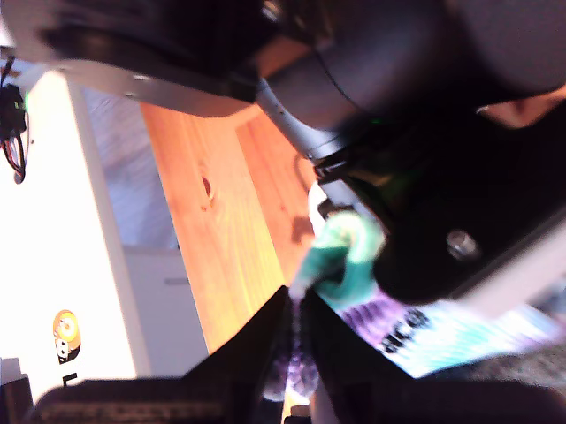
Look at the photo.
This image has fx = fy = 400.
Input: Is the spot at pixel (500, 15) or is the spot at pixel (301, 80) the farther one from the camera?
Output: My answer is the spot at pixel (301, 80).
Input: Estimate the distance from the camera to the spot at pixel (225, 334).
Output: I'd say 330 millimetres.
Input: Depth order question: does the spot at pixel (172, 242) come after the spot at pixel (470, 36) going away from the camera? Answer yes or no.
Output: yes
Input: What's the distance between the spot at pixel (172, 242) and the spot at pixel (470, 36)?
Output: Estimated: 319 millimetres.
Input: How far from the camera would you say the spot at pixel (278, 331) is?
Output: 98 millimetres, roughly.
Input: How far is the spot at pixel (277, 365) from me, looking through this camera?
Output: Estimated at 97 millimetres.
Input: Tell me the distance between the spot at pixel (278, 331) and the spot at pixel (301, 80).
Output: About 72 millimetres, straight-line.
